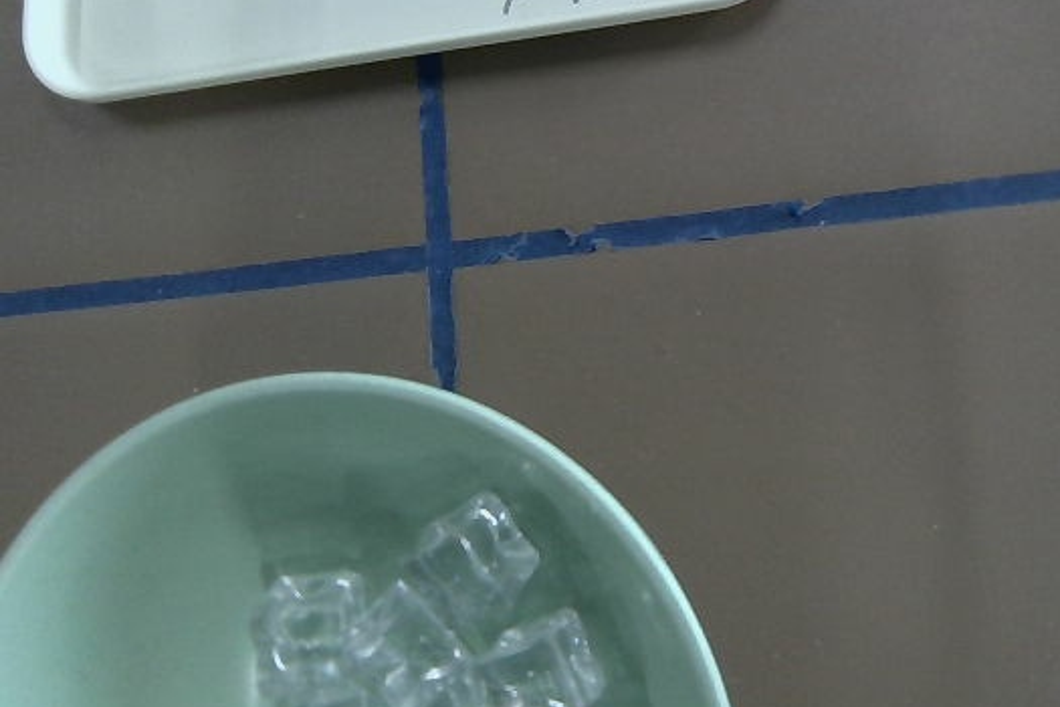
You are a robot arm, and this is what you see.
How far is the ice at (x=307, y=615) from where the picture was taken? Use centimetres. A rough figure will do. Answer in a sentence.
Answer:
From the lens, the ice at (x=307, y=615) is about 19 centimetres away.
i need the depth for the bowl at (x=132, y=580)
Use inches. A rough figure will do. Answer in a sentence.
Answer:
From where the picture was taken, the bowl at (x=132, y=580) is about 7 inches away.
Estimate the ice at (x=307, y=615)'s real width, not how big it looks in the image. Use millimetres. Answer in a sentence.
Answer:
The true width of the ice at (x=307, y=615) is 19 millimetres.
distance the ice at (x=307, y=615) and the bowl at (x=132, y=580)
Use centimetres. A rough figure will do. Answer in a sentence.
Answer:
The distance separating the ice at (x=307, y=615) and the bowl at (x=132, y=580) is roughly 3 centimetres.
